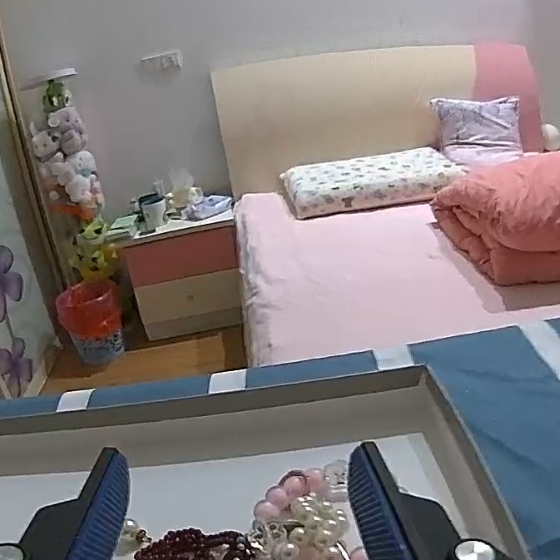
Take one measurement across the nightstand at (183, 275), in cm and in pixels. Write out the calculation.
Real size ≈ 46.3 cm
Edge pixels: (173, 221), (194, 332)
Size in the image = √((194 − 173)² + (332 − 221)²) = 113 px
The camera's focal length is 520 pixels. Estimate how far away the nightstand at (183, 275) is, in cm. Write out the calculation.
Depth = focal length × real size / size in the image = 520 × 46.3 / 113 = 213.1 cm
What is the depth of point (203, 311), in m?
2.076
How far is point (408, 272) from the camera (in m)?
1.258
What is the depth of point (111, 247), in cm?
206.2
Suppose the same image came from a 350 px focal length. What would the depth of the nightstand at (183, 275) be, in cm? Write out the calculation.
Depth = focal length × real size / size in the image = 350 × 46.3 / 113 = 143.4 cm
